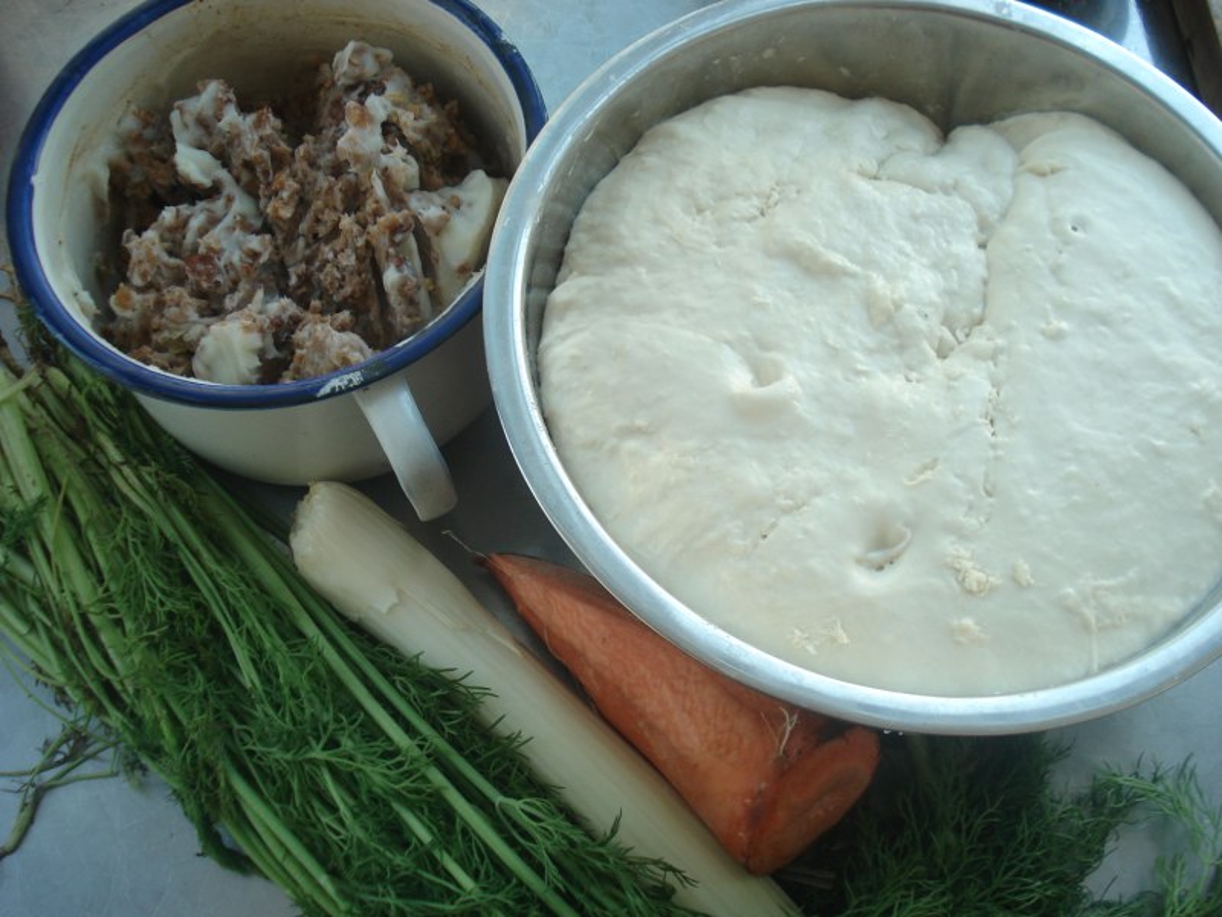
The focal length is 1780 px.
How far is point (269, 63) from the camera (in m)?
0.527
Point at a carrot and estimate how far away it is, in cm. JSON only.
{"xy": [698, 719], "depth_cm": 47.7}
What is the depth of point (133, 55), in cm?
49.6
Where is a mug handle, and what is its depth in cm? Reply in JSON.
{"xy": [408, 447], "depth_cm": 45.4}
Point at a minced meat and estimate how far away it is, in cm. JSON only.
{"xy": [295, 225], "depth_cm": 49.4}
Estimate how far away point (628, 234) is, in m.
0.461
